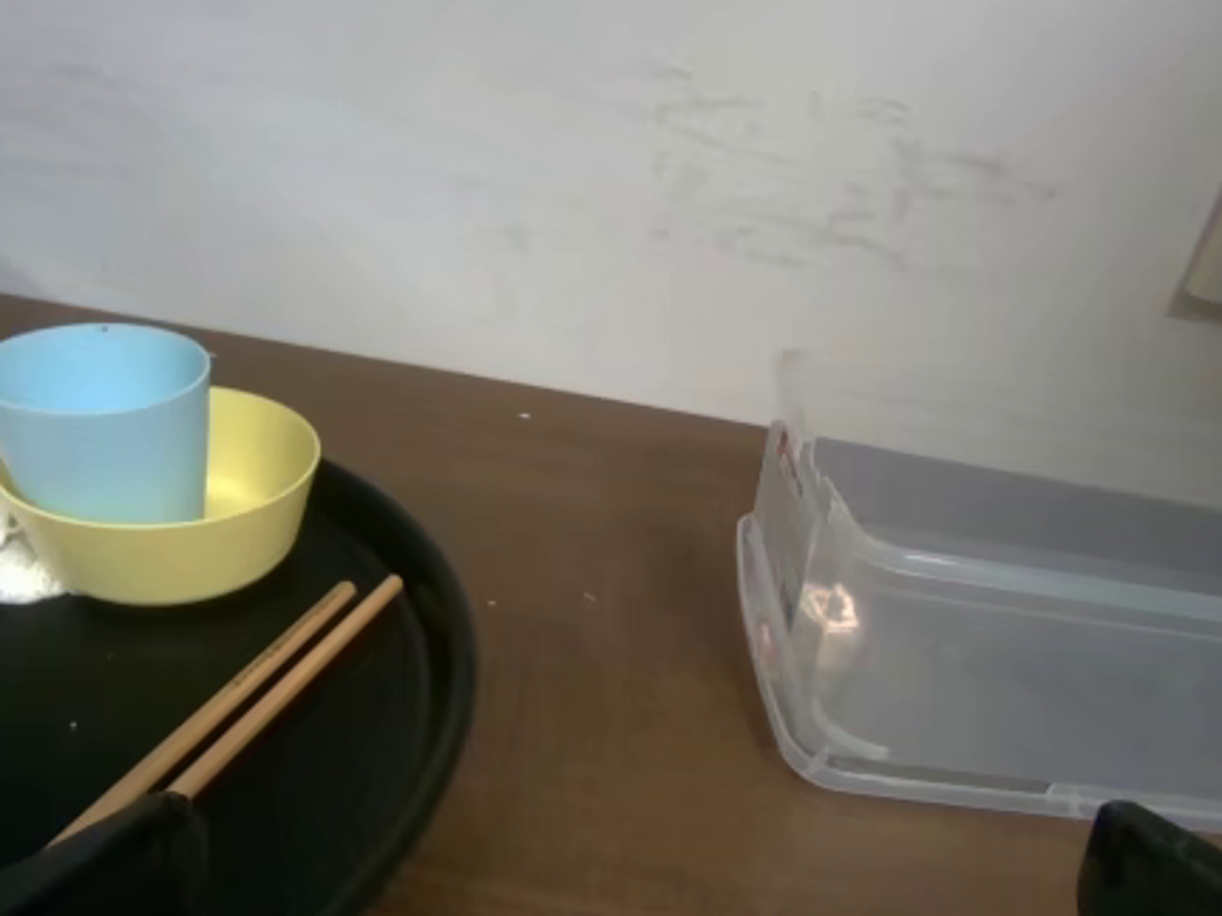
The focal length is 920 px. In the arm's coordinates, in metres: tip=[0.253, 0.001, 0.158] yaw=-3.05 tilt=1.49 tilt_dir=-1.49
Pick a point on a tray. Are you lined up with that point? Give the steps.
Tray: pixel (83, 676)
Going straight down, the gripper lands: below the image
Error right in the image ≈ -0.172 m
Error up in the image ≈ 0.185 m
Image right, in the arm's axes = (cos(yaw), sin(yaw)) = (cos(-3.05), sin(-3.05)) = (-0.996, -0.091)
Image up, in the arm's axes = (-sin(yaw), cos(yaw)) = (0.091, -0.996)
Move = error right × image right + error up × image up = -0.172 × (-0.996, -0.091) + 0.185 × (0.091, -0.996) = (0.188, -0.169) m
Target = tip + move = (0.253, 0.001) + (0.188, -0.169) = (0.441, -0.168) m
Distance to move = √(0.188² + (-0.169)²) = 0.253 m
Lined up (within 0.02 m)? 0.253 ≥ 0.02, so no
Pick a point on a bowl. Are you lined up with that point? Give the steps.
Bowl: pixel (140, 565)
Going straight down, the gripper lands: below the image
Error right in the image ≈ -0.164 m
Error up in the image ≈ 0.217 m
Image right, in the arm's axes = (cos(yaw), sin(yaw)) = (cos(-3.05), sin(-3.05)) = (-0.996, -0.091)
Image up, in the arm's axes = (-sin(yaw), cos(yaw)) = (0.091, -0.996)
Move = error right × image right + error up × image up = -0.164 × (-0.996, -0.091) + 0.217 × (0.091, -0.996) = (0.183, -0.201) m
Target = tip + move = (0.253, 0.001) + (0.183, -0.201) = (0.436, -0.200) m
Distance to move = √(0.183² + (-0.201)²) = 0.272 m
Lined up (within 0.02 m)? 0.272 ≥ 0.02, so no
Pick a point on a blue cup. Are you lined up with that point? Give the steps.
Blue cup: pixel (89, 387)
Going straight down, the gripper lands: below the image
Error right in the image ≈ -0.203 m
Error up in the image ≈ 0.267 m
Image right, in the arm's axes = (cos(yaw), sin(yaw)) = (cos(-3.05), sin(-3.05)) = (-0.996, -0.091)
Image up, in the arm's axes = (-sin(yaw), cos(yaw)) = (0.091, -0.996)
Move = error right × image right + error up × image up = -0.203 × (-0.996, -0.091) + 0.267 × (0.091, -0.996) = (0.226, -0.247) m
Target = tip + move = (0.253, 0.001) + (0.226, -0.247) = (0.479, -0.246) m
Distance to move = √(0.226² + (-0.247)²) = 0.335 m
Lined up (within 0.02 m)? 0.335 ≥ 0.02, so no
